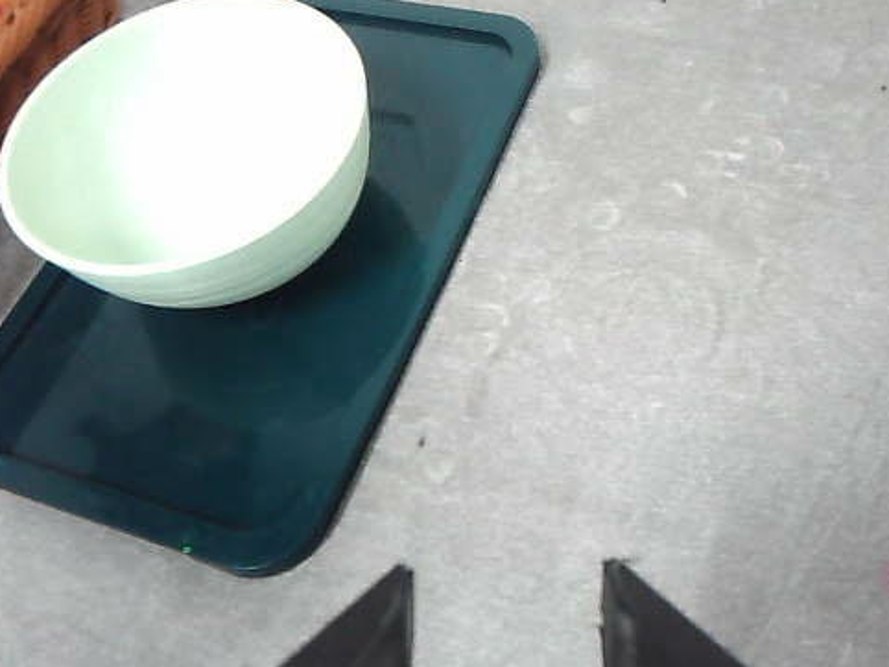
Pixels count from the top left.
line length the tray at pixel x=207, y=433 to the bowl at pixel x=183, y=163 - 12 cm
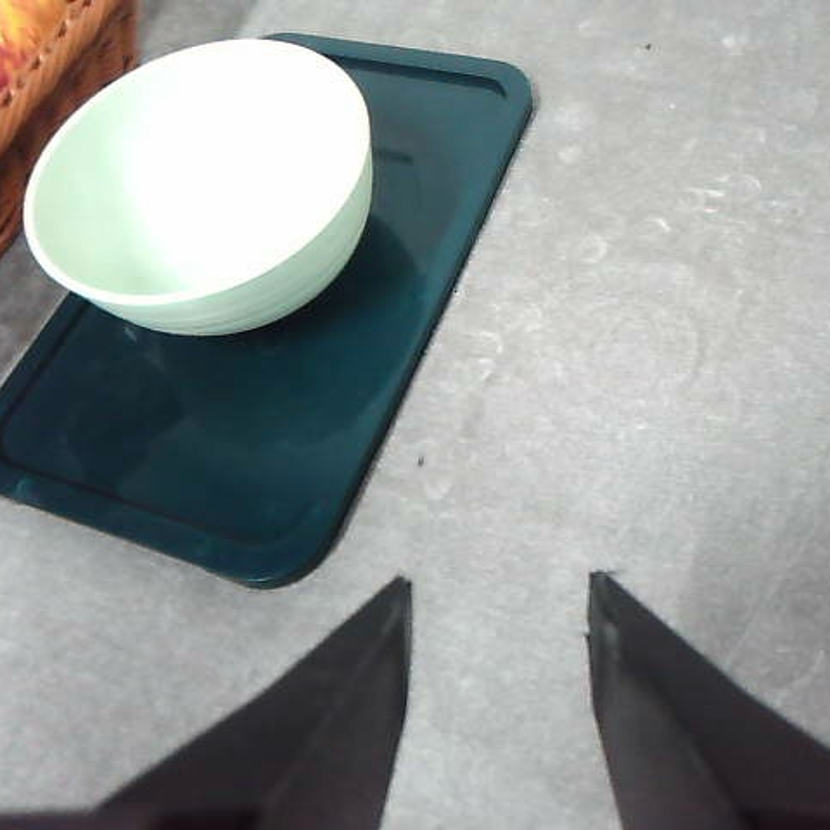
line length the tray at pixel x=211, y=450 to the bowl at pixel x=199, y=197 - 12 cm
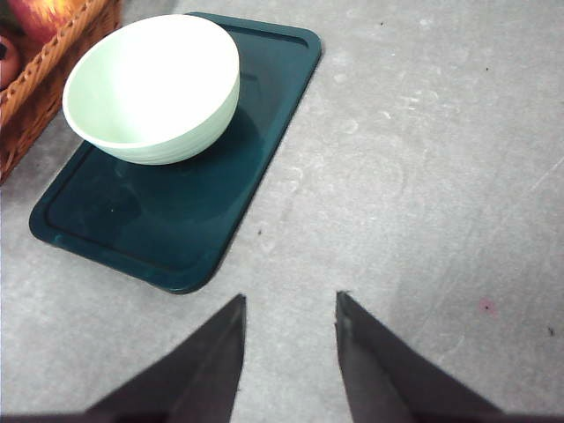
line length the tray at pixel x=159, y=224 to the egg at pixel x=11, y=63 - 25 cm
